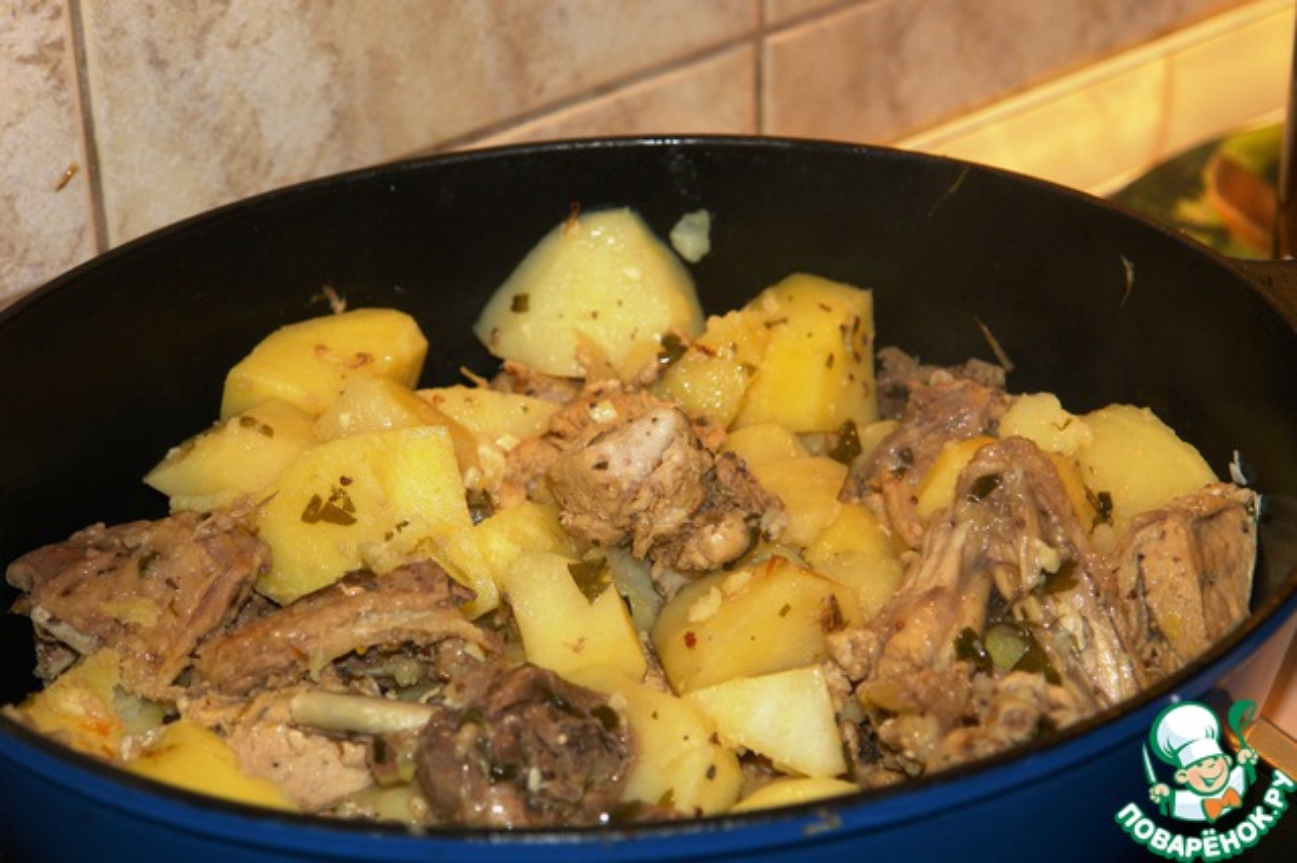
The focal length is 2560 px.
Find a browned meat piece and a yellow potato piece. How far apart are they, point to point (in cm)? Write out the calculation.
Browned meat piece: pixel (961, 608), depth: about 53.4 cm
Yellow potato piece: pixel (371, 513), depth: about 56.7 cm
Offset in the image plane: about 12.8 cm
Depth offset = 56.7 - 53.4 = 3.3 cm
Distance = sqrt(offset in the image plane^2 + depth offset^2) = sqrt(12.8^2 + 3.3^2) = 13.2 cm
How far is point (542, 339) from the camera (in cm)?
63.6
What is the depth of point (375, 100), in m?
0.657
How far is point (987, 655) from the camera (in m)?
0.524
